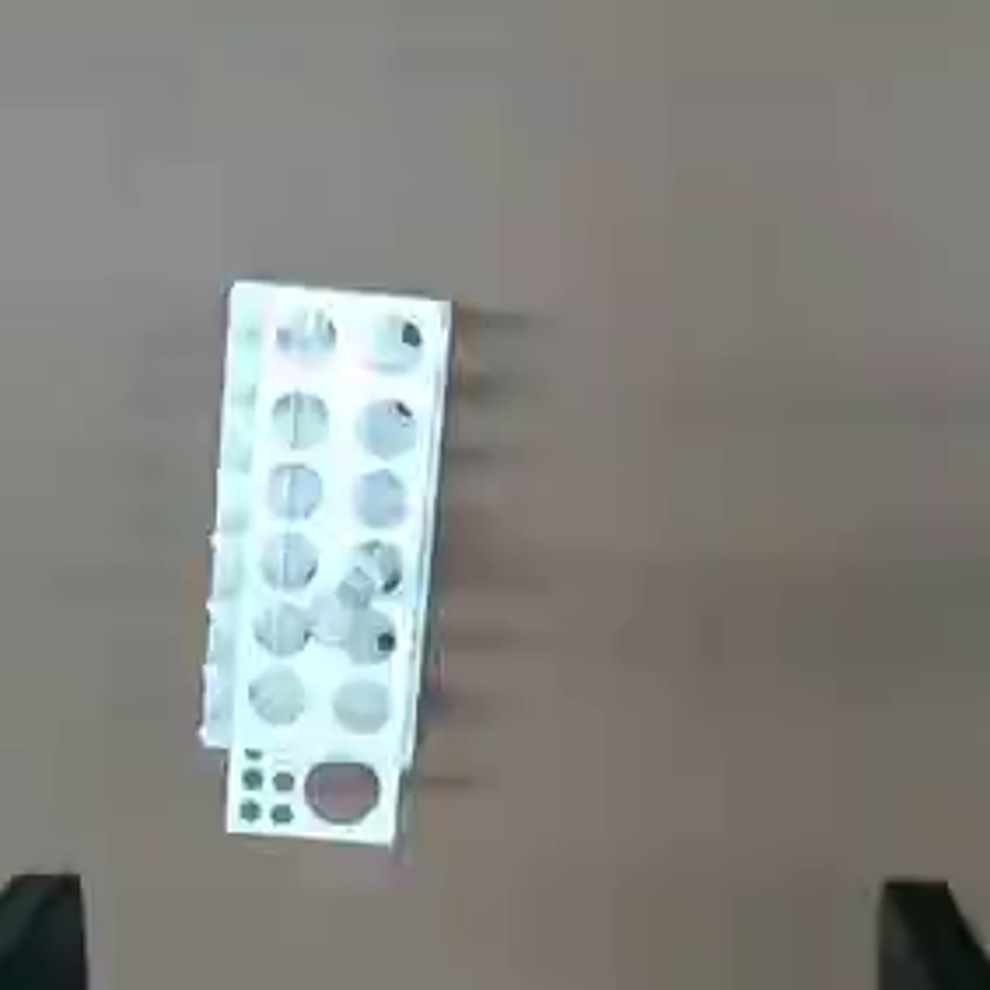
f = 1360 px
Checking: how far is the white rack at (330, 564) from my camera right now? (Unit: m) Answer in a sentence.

Seen from the camera, the white rack at (330, 564) lies at a depth of 0.538 m.

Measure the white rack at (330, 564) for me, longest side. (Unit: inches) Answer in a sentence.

Along its longest axis, the white rack at (330, 564) measures 8.8 in.

